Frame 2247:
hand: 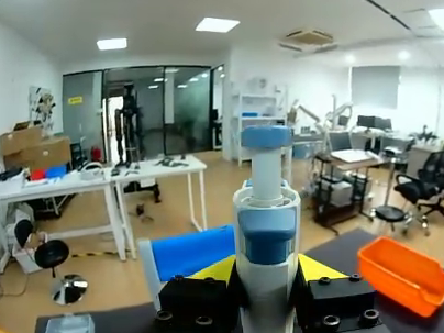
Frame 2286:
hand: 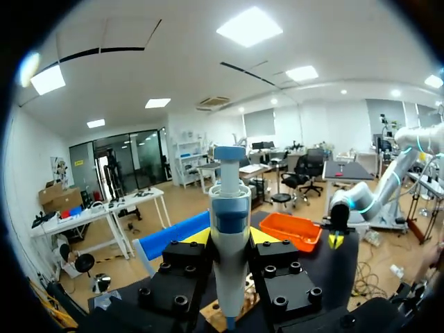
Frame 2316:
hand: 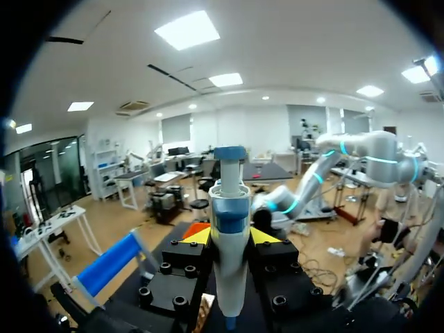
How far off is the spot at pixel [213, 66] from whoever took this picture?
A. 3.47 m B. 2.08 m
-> B
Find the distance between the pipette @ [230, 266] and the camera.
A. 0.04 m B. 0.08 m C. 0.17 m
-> B
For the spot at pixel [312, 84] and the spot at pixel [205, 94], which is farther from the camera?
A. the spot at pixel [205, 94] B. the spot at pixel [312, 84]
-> A
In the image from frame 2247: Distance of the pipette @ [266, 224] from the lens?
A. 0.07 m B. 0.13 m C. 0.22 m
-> A
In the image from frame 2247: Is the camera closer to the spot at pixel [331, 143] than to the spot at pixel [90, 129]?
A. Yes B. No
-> A
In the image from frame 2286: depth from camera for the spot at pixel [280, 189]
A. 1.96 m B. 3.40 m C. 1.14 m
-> B
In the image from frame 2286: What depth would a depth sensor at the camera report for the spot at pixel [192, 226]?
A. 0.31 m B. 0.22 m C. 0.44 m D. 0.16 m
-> C
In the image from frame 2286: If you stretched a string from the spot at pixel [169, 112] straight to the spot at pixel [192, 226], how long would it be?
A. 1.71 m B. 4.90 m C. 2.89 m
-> B
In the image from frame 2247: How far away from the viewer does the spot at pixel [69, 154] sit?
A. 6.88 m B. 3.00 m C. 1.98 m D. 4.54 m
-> B
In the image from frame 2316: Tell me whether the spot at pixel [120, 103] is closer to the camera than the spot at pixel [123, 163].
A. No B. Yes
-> B
